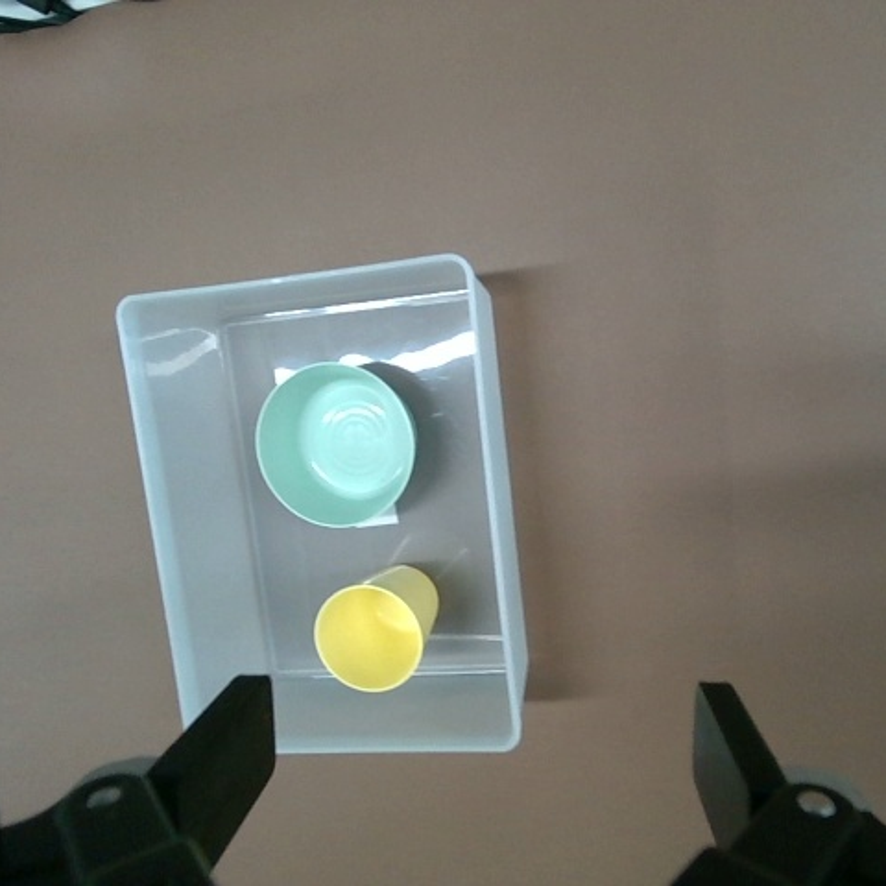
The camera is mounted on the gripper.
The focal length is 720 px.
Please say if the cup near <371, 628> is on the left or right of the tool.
left
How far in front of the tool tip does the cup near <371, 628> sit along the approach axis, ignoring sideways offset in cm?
36.6 cm
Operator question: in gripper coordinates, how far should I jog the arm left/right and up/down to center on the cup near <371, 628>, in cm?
11.1 cm to the left, then 10.4 cm down
